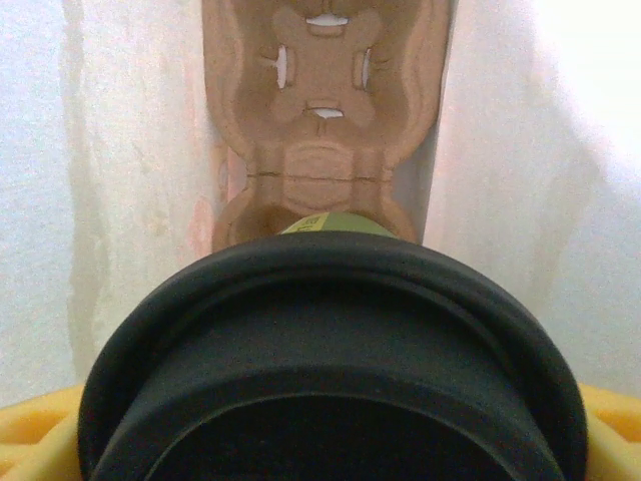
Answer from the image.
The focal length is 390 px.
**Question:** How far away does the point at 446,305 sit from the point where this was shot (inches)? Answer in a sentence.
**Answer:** The estimated depth of the point at 446,305 from the camera is 2.5 inches.

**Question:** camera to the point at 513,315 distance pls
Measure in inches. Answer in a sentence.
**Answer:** The camera sees the point at 513,315 at a depth of 2.4 inches.

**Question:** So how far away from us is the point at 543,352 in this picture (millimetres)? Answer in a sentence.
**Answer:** Relative to the camera, the point at 543,352 sits at a depth of 63 millimetres.

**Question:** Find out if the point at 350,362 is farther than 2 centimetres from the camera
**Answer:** Yes

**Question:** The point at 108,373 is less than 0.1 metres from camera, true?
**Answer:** Yes

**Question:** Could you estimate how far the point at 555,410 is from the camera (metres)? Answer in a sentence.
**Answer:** The camera is separated from the point at 555,410 by 0.068 metres.

